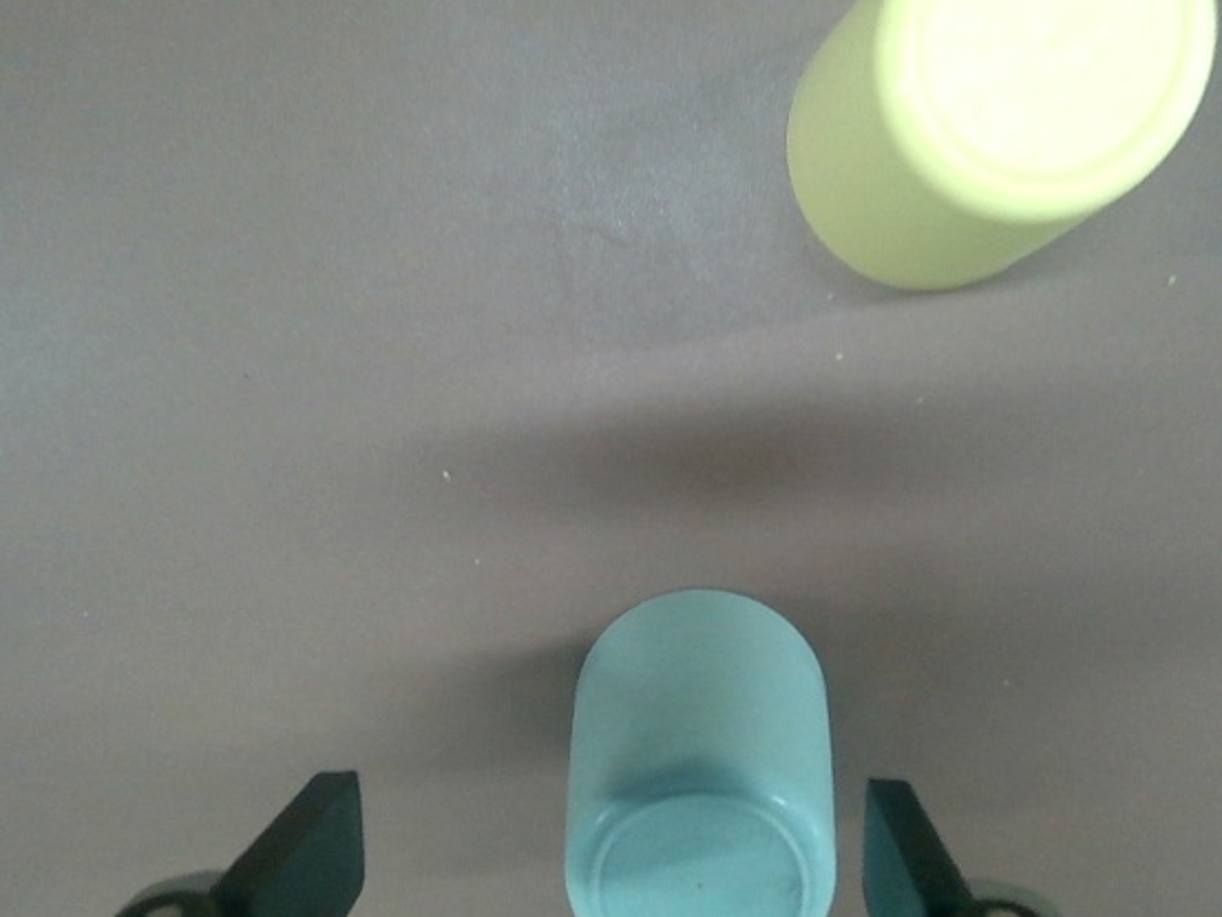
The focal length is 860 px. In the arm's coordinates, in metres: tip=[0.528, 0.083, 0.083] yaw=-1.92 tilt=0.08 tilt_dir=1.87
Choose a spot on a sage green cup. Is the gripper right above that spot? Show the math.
Sage green cup: pixel (699, 816)
Going straight down, the gripper lands at: (628, 764)
Gap right in the image ≈ 0.015 m
Gap up in the image ≈ -0.007 m
Image right, in the arm's axes = (cos(yaw), sin(yaw)) = (cos(-1.92), sin(-1.92)) = (-0.342, -0.940)
Image up, in the arm's axes = (-sin(yaw), cos(yaw)) = (0.940, -0.342)
Move = gap right × image right + gap up × image up = 0.015 × (-0.342, -0.940) + (-0.007) × (0.940, -0.342) = (-0.012, -0.012) m
Target = tip + move = (0.528, 0.083) + (-0.012, -0.012) = (0.516, 0.071) m
Length of the move = √((-0.012)² + (-0.012)²) = 0.017 m
Lined up (within 0.02 m)? 0.017 < 0.02, so yes
